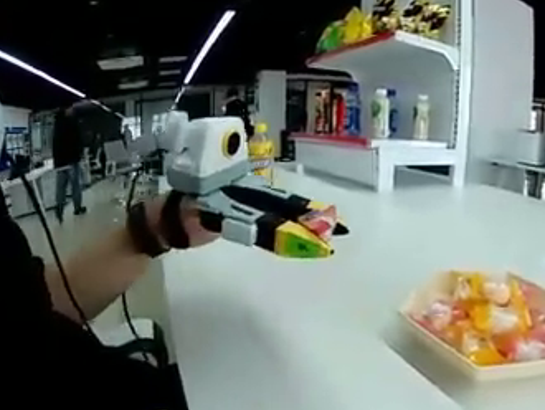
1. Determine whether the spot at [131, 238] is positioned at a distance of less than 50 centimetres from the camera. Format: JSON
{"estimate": true}
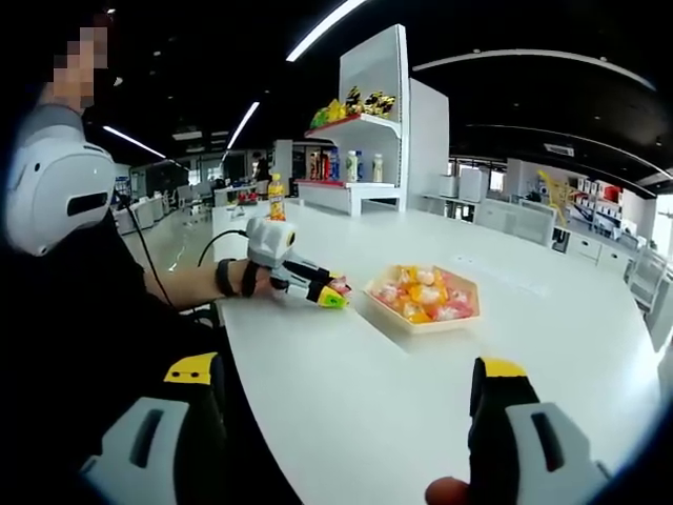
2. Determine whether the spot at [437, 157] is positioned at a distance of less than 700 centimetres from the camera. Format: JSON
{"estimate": true}
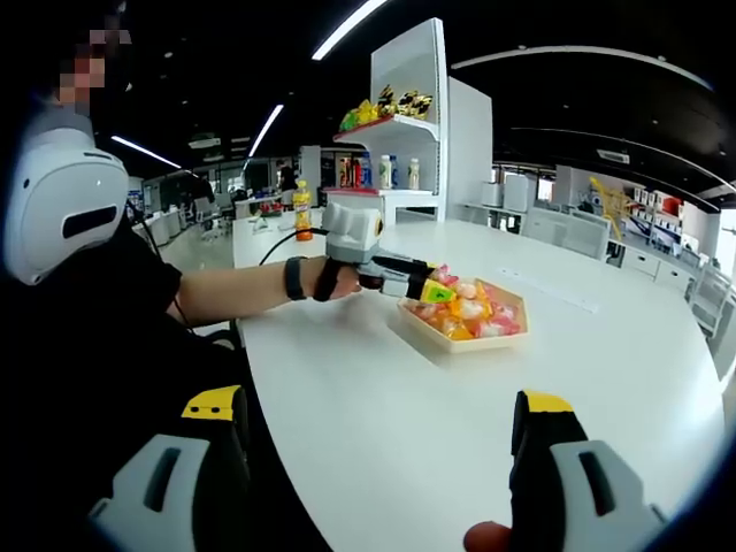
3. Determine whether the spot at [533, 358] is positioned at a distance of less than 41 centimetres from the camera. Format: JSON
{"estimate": true}
